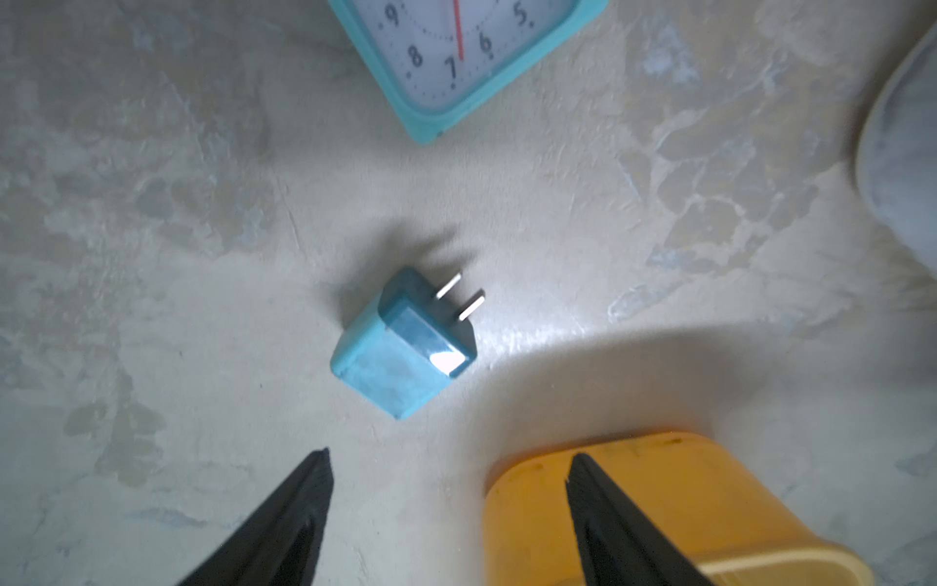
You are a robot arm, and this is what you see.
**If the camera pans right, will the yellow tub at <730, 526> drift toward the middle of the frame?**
yes

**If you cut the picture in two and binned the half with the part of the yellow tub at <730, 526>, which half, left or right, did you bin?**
right

